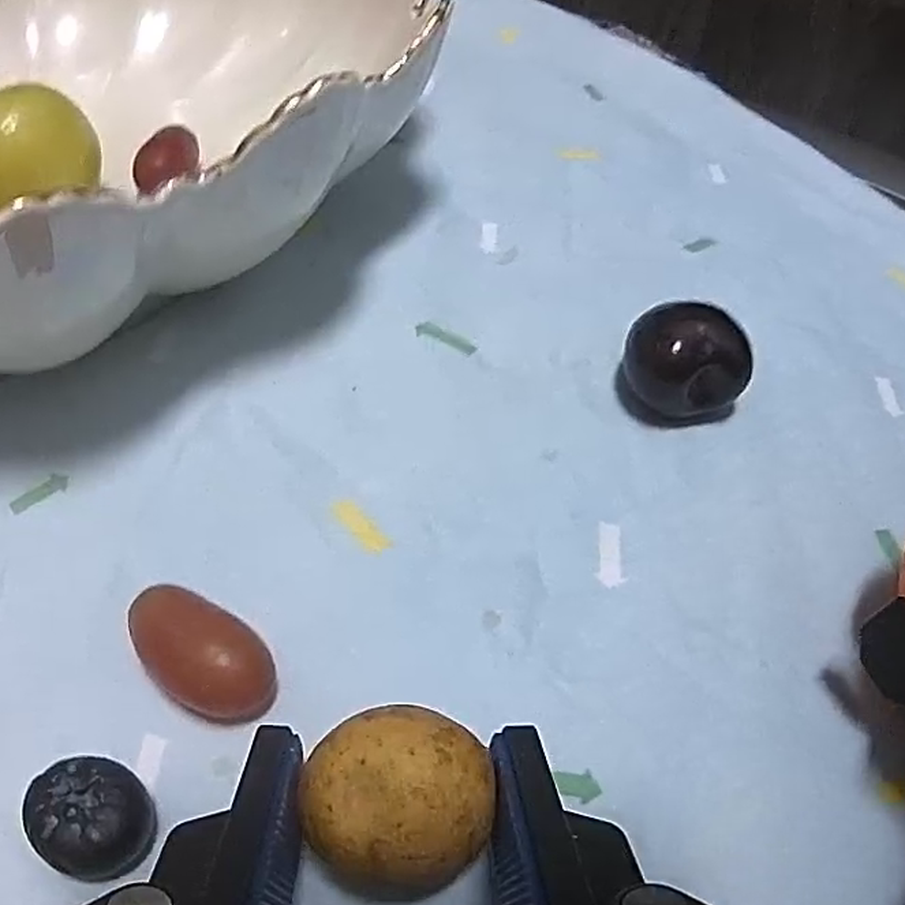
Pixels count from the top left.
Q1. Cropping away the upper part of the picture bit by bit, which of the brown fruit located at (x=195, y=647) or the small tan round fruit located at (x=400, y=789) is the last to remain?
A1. the small tan round fruit

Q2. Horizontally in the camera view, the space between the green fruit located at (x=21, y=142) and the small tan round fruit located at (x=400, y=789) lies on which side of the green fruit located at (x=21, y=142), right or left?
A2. right

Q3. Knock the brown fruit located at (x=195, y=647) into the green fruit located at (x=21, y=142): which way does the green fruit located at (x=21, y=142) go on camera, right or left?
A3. left

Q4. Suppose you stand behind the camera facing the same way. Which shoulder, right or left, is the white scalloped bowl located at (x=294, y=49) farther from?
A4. right

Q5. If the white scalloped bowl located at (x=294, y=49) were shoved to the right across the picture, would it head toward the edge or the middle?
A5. the middle

